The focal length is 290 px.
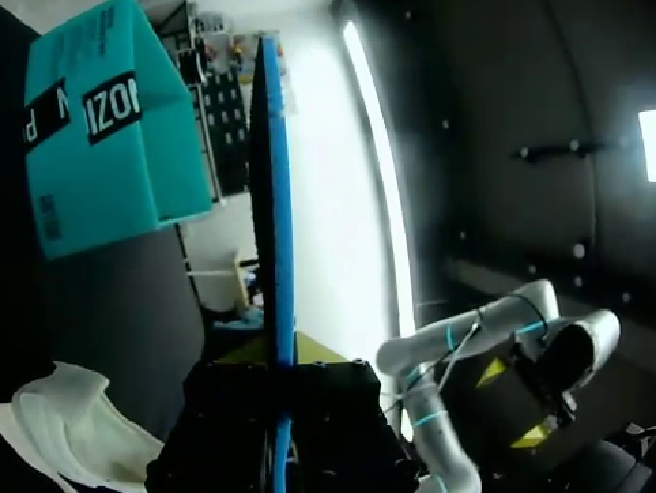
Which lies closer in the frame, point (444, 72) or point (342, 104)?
point (444, 72)

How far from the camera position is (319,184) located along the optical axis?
3211 mm

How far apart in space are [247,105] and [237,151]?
487mm

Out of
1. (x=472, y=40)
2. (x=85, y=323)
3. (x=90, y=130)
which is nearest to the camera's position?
(x=90, y=130)

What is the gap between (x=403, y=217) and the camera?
2970 millimetres

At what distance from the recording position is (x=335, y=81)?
3110 mm

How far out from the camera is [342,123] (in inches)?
125.82

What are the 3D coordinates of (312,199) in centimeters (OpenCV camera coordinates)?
(-17.3, -52.8, 321.2)

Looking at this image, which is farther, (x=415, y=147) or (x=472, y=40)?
(x=415, y=147)

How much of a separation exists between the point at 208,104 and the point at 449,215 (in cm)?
297.5

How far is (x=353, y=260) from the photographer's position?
3469 millimetres

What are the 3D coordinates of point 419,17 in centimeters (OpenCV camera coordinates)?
(120.8, -261.5, 245.3)

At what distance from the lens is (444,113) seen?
286.6 cm

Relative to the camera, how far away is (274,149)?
74 millimetres

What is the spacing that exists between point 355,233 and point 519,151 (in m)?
2.068

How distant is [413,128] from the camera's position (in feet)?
9.991

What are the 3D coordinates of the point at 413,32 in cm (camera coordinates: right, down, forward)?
(116.2, -256.5, 270.2)

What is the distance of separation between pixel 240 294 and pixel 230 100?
1.949m

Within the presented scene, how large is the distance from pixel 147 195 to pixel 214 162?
2532 millimetres

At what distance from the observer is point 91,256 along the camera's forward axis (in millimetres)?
302

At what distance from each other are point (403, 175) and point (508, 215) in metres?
1.192

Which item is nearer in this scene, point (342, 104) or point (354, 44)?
point (354, 44)

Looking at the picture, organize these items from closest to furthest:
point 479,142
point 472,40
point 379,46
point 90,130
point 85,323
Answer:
point 90,130 < point 85,323 < point 472,40 < point 479,142 < point 379,46
